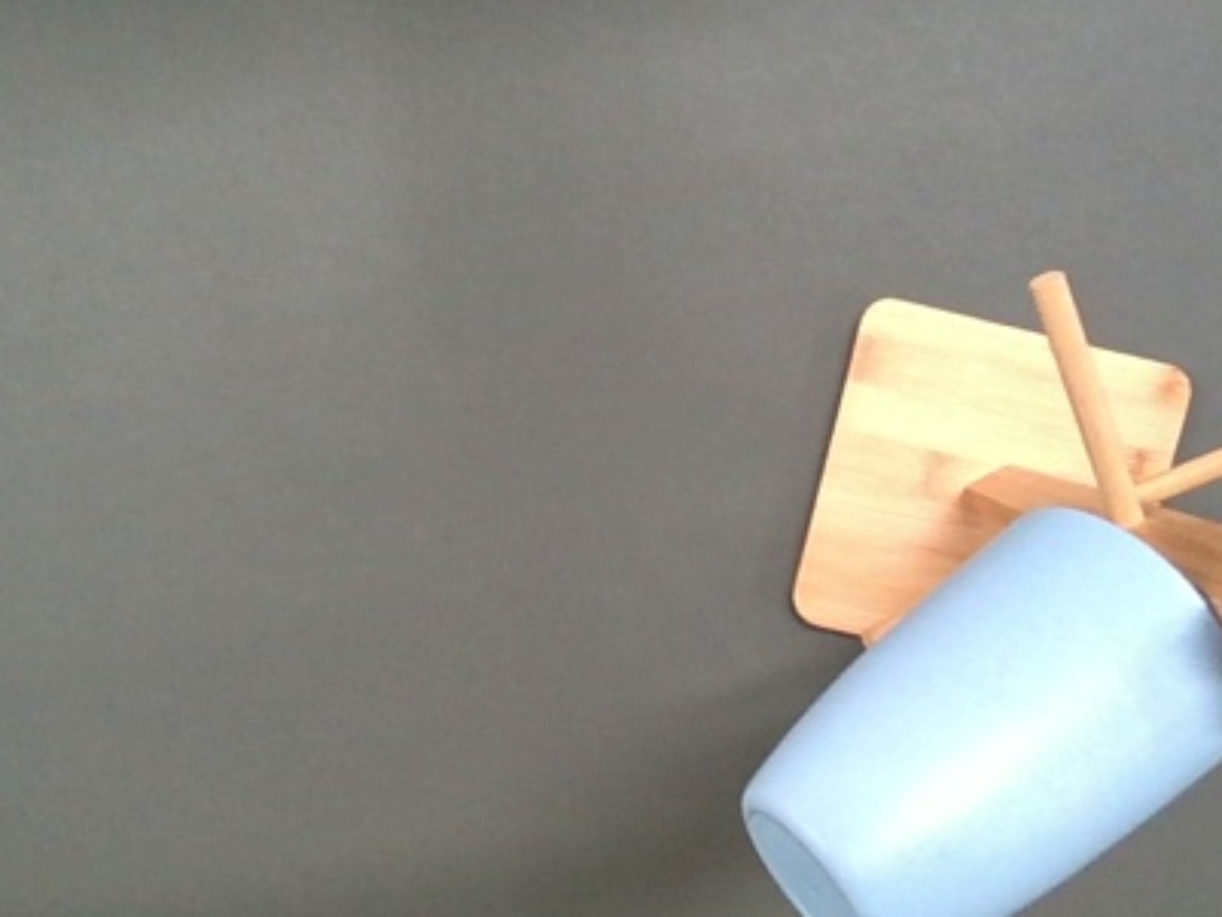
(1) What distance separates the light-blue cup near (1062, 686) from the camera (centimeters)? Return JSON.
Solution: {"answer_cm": 27.0}
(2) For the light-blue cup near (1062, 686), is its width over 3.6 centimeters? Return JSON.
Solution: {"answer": true}
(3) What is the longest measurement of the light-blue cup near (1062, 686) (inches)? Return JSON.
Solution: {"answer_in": 4.8}
